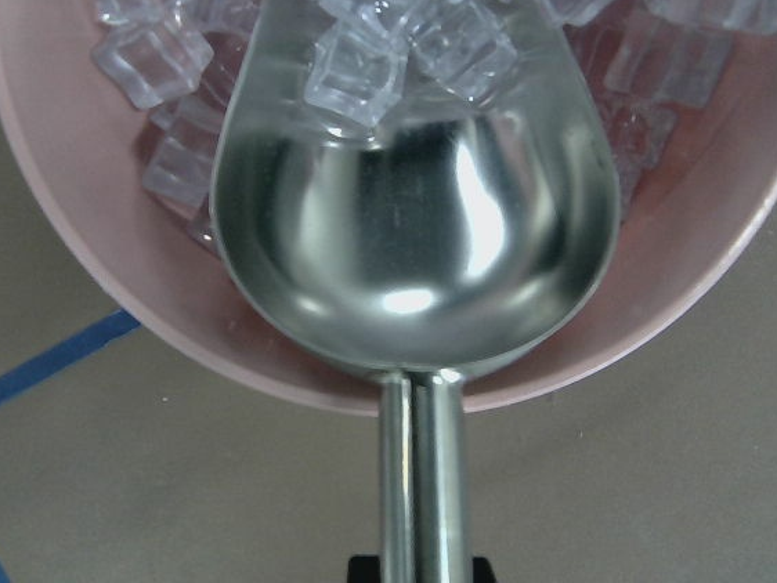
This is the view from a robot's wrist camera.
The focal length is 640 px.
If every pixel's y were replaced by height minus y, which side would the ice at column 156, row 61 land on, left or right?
left
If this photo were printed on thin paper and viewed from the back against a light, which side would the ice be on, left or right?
right
